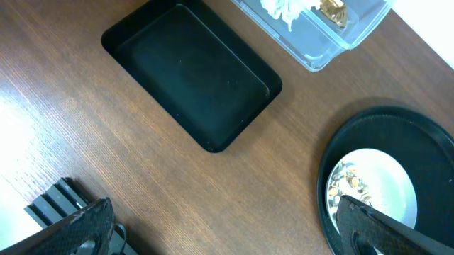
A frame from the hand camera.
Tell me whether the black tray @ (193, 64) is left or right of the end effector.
The side of the gripper that the black tray @ (193, 64) is on is the left.
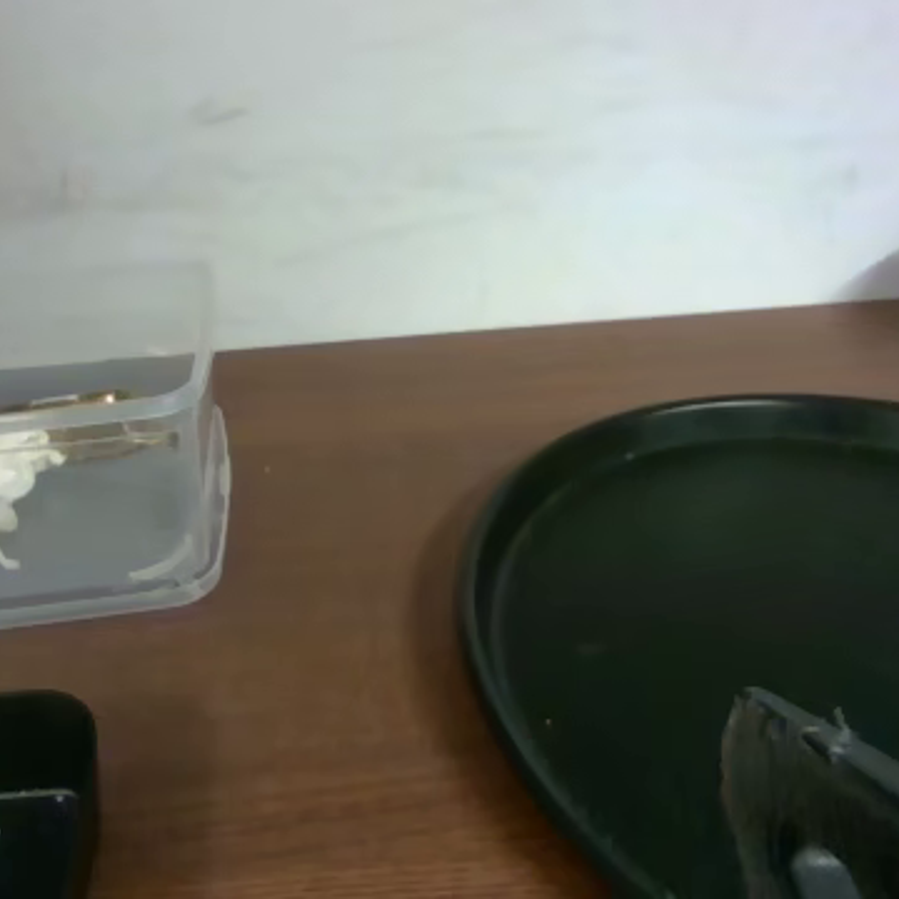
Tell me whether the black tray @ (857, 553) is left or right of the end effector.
The side of the gripper that the black tray @ (857, 553) is on is the right.
